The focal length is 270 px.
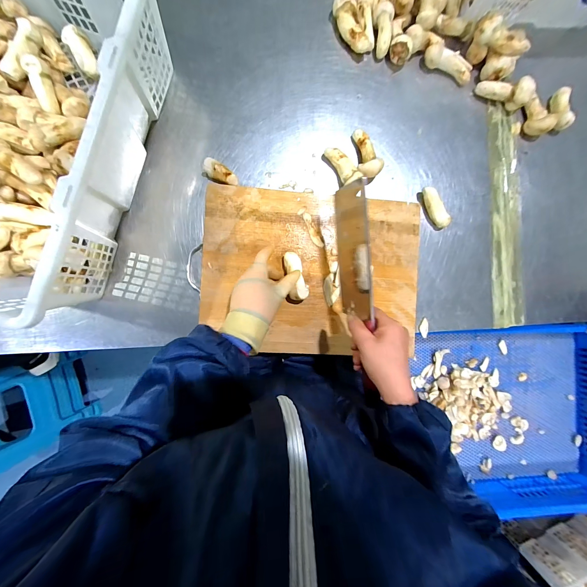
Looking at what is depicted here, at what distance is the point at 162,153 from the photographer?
0.457m

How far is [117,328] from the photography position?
0.455 metres

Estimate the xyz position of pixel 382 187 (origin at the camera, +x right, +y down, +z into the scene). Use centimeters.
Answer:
(16.5, -19.6, 50.0)

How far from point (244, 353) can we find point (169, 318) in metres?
0.196

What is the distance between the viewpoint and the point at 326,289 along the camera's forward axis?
46.7 centimetres

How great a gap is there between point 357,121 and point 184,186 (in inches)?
13.07

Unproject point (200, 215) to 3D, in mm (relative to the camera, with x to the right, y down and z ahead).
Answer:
(-161, -135, 467)

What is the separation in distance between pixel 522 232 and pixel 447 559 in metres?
0.579

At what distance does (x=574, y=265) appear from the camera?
1.720ft

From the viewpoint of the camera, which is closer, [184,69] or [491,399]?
[184,69]

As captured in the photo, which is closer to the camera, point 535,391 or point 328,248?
point 328,248

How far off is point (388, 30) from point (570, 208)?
0.477 meters

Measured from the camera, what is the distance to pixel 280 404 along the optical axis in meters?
0.238

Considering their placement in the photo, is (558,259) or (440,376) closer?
(558,259)

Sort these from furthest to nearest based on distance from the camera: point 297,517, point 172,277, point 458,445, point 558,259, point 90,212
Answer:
point 458,445, point 558,259, point 172,277, point 90,212, point 297,517

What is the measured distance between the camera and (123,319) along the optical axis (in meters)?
0.456

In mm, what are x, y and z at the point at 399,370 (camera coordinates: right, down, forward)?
(126, 92, 322)

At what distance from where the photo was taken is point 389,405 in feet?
1.042

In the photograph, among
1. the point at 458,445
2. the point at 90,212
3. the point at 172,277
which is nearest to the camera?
the point at 90,212

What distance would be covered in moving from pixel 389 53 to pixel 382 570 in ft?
2.276

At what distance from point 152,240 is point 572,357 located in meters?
1.013

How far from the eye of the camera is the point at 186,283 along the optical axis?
0.462 metres

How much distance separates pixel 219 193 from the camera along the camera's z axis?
452 mm
